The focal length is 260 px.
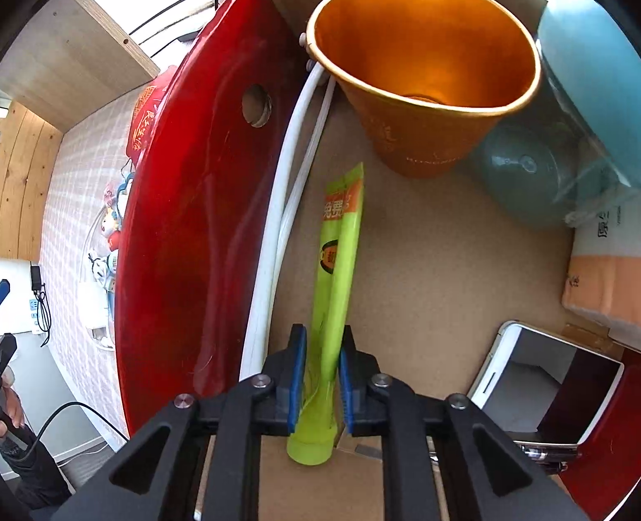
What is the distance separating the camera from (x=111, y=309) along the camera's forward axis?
19.6 cm

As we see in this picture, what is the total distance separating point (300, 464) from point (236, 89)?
232mm

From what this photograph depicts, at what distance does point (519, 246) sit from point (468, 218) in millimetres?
34

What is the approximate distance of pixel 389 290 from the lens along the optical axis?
125 mm

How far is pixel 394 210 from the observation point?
125mm

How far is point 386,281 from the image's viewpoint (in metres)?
0.126

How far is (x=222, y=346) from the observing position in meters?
0.133

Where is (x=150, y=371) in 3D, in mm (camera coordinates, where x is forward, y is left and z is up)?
(83, 72, -47)

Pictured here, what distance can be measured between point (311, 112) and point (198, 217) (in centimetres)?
9.6

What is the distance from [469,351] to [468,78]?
0.458 ft

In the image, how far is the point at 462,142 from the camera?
0.070m

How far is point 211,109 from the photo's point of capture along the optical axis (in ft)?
0.272

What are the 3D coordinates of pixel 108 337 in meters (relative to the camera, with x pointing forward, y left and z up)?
(0.205, 0.242, -0.086)

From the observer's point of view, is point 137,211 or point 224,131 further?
point 224,131

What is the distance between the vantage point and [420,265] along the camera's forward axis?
121 millimetres

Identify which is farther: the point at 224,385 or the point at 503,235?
the point at 224,385

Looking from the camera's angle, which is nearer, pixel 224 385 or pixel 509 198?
pixel 509 198

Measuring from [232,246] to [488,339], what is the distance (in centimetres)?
14.3

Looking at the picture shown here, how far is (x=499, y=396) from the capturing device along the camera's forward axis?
3.81 inches

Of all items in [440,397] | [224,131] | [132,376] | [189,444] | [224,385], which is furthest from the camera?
[224,385]

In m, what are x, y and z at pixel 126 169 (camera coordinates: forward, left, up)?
(0.204, 0.211, 0.100)

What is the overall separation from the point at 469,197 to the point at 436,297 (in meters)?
0.055

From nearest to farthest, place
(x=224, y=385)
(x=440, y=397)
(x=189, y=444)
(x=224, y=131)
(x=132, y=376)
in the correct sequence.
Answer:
1. (x=189, y=444)
2. (x=132, y=376)
3. (x=224, y=131)
4. (x=440, y=397)
5. (x=224, y=385)
